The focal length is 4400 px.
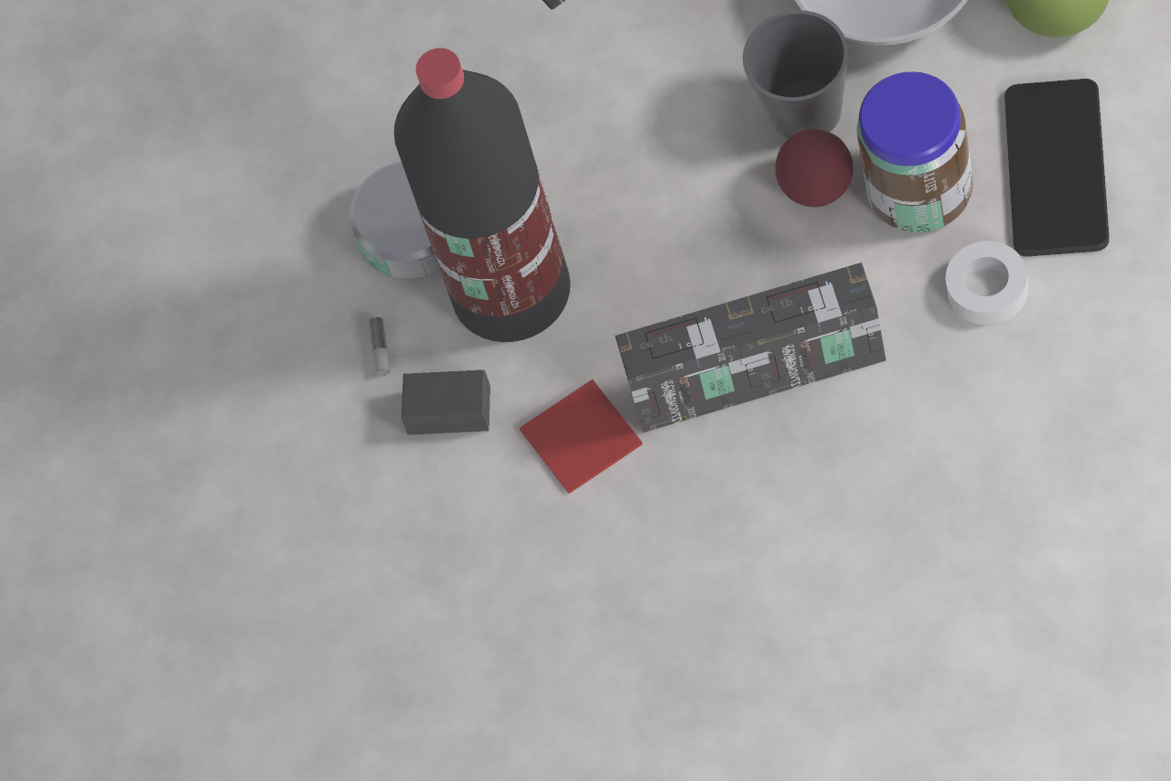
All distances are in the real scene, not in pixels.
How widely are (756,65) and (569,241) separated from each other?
7.35 inches

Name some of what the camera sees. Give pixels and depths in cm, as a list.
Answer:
- tile [581, 436]: 312.8 cm
- cup [798, 70]: 322.8 cm

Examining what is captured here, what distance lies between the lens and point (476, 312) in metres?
3.14

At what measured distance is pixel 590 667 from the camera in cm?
305.0

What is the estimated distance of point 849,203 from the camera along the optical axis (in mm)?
3188

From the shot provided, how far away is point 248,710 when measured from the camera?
10.078ft

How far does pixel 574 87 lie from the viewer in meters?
3.27

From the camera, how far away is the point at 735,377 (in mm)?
3089

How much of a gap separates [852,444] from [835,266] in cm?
14.4

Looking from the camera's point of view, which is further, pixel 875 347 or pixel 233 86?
pixel 233 86

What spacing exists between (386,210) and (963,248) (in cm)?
42.0

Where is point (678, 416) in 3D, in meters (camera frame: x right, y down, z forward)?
(0.066, 0.018, 3.118)

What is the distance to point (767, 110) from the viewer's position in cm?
318.9

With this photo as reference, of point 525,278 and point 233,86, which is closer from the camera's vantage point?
point 525,278

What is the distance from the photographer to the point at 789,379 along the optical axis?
3.11 meters

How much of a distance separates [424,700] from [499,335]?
283 mm

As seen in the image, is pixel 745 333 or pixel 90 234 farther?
pixel 90 234

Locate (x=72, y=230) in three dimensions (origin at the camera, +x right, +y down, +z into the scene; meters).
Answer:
(-0.381, -0.119, 3.271)
